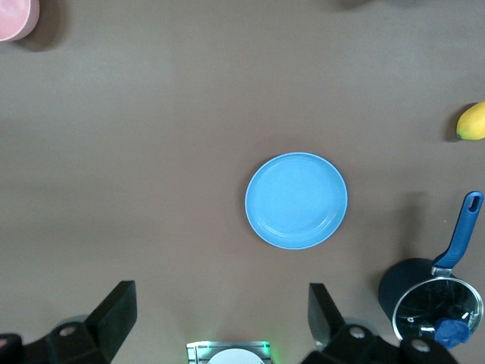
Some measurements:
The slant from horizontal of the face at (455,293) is 28 deg.
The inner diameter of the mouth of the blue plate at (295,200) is 186 millimetres.
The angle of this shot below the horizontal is 76 deg.
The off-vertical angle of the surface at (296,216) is 89 deg.
